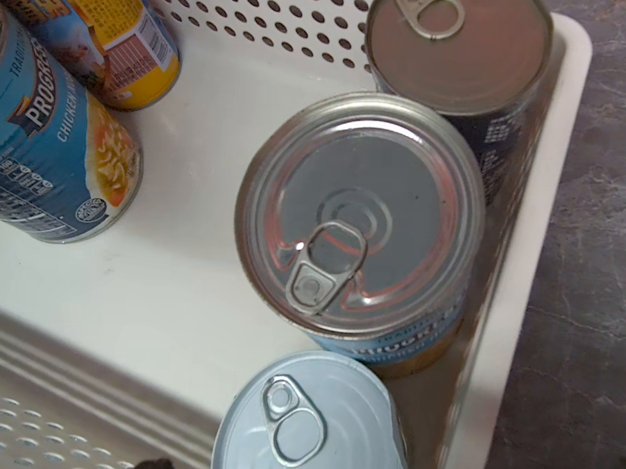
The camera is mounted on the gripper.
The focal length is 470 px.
Input: Would the silver-topped can at <361, 191> go between two walls 200 mm apart? Write 1 for yes and 0 for no.
Output: 1
